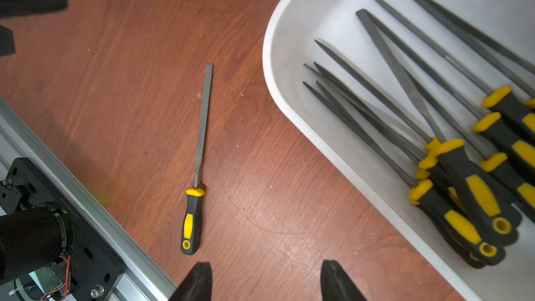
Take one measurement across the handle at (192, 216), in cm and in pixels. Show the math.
Real size ≈ 6.0 cm
Edge pixels: (189, 255), (195, 188)
Size in pixels = √((195 - 189)² + (255 - 188)²) = 67 px
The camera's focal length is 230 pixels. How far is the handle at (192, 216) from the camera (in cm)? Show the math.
Depth = focal length × real size / size in pixels = 230 × 6.0 / 67 = 20.6 cm
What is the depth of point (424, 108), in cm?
17.6
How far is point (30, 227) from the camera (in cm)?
23.2
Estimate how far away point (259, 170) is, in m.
0.214
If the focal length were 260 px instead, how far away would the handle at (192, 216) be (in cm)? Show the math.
Depth = focal length × real size / size in pixels = 260 × 6.0 / 67 = 23.3 cm
